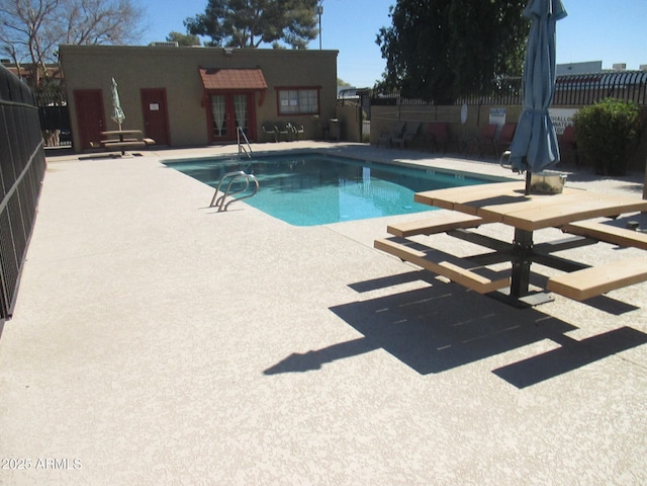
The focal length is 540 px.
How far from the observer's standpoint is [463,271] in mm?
3674

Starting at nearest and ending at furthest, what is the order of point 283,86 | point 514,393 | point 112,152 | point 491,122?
point 514,393
point 491,122
point 112,152
point 283,86

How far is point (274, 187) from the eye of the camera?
1280cm

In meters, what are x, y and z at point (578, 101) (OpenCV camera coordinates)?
(6.51, -3.60, 13.66)

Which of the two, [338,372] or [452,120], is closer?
[338,372]

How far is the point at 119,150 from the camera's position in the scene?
19.3 metres

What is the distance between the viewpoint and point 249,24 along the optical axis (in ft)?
130

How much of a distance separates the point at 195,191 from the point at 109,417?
744cm

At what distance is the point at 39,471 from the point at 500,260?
129 inches

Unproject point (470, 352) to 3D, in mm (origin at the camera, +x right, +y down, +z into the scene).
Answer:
(928, 692, 3379)

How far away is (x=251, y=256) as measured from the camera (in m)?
5.55

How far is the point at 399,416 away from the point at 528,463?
638 mm

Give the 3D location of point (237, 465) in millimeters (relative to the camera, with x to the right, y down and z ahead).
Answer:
(-388, 995, 2400)

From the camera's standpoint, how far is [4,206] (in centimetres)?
452

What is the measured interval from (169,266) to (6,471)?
9.94 ft

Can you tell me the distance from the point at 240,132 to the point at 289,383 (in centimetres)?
1958

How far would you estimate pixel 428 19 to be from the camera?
55.0ft

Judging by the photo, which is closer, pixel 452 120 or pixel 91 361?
pixel 91 361

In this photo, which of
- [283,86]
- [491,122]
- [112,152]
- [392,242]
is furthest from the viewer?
[283,86]

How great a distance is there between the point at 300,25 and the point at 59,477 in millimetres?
42494

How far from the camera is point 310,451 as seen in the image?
2482 millimetres

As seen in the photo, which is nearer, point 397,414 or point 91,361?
point 397,414

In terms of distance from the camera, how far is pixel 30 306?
4367 mm
